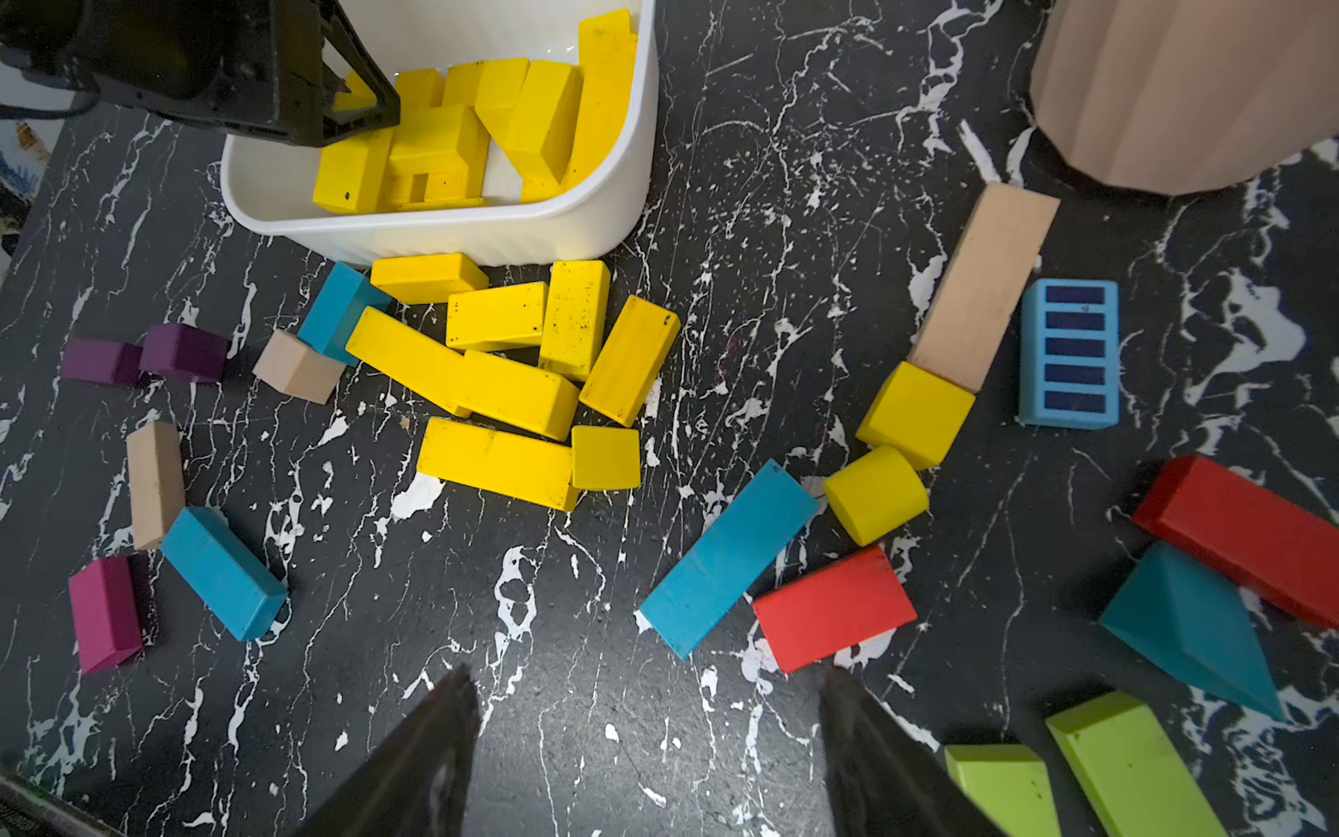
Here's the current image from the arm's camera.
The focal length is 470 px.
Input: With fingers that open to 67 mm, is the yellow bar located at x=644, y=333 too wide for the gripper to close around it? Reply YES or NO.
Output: NO
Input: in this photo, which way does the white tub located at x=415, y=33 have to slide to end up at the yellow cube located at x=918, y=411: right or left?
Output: right
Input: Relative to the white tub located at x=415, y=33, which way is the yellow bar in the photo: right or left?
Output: right
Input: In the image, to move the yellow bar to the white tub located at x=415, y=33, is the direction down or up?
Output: up
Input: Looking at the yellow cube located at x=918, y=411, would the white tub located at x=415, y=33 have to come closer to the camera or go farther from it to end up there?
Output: closer
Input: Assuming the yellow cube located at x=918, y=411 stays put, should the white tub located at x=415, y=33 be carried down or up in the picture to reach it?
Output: down
